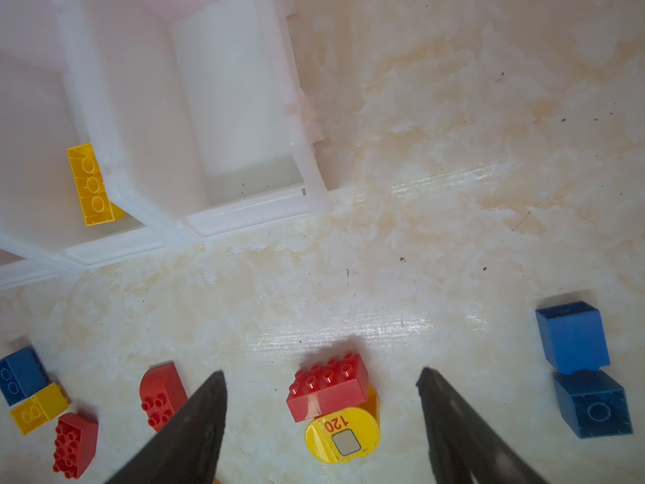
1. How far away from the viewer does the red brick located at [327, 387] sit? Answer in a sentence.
In camera coordinates, the red brick located at [327, 387] has a depth of 0.217 meters.
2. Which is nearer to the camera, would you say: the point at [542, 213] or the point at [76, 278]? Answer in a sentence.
When the point at [542, 213] and the point at [76, 278] are compared by distance to the camera, the closer is the point at [542, 213].
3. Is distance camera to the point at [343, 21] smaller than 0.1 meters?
No.
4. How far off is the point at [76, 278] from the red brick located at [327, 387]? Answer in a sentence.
Taking depth into account, the red brick located at [327, 387] and the point at [76, 278] are 0.283 meters apart.
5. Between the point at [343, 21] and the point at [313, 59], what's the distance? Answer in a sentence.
Going straight from the point at [343, 21] to the point at [313, 59] covers 0.032 meters.
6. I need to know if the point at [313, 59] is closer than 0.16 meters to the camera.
No.
